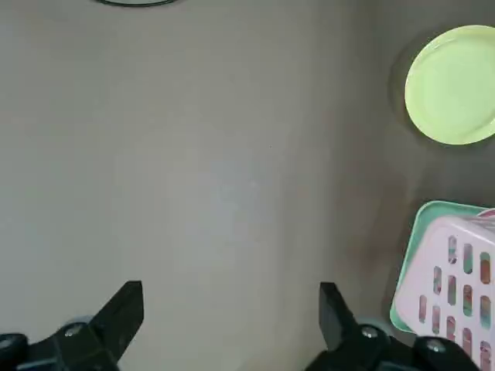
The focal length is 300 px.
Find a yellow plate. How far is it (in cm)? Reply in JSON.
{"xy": [451, 76], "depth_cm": 49.8}
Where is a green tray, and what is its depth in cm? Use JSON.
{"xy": [434, 209], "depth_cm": 54.1}
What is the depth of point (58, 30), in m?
0.556
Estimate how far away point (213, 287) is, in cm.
62.0
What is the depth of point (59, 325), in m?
0.681
